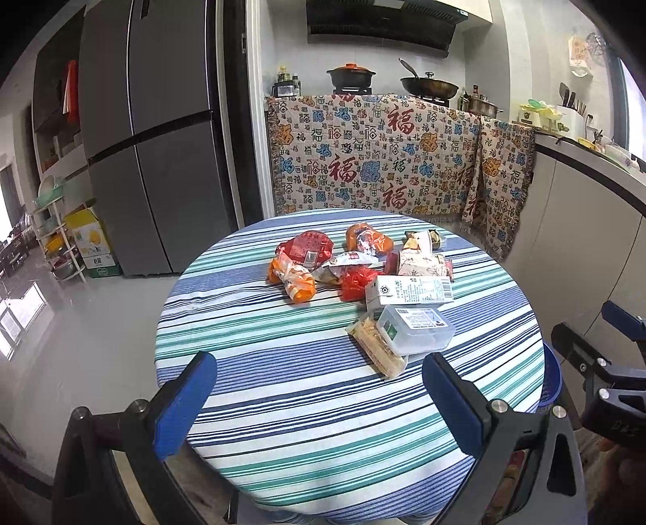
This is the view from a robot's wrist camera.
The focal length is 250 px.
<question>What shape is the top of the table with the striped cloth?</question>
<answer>Round</answer>
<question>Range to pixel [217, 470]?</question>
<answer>Estimated at 17.2 cm.</answer>
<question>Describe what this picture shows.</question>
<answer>A kitchen seen between two robot grippers with blue pads, with packaged food and containers on a table covered by a striped cloth, a patterned cloth draped over a counter behind it, and a grey fridge on the left.</answer>
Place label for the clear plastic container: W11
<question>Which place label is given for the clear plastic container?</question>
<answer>W11</answer>
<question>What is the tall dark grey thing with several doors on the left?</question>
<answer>A refrigerator</answer>
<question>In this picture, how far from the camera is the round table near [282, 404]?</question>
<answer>Somewhere near 23.8 cm.</answer>
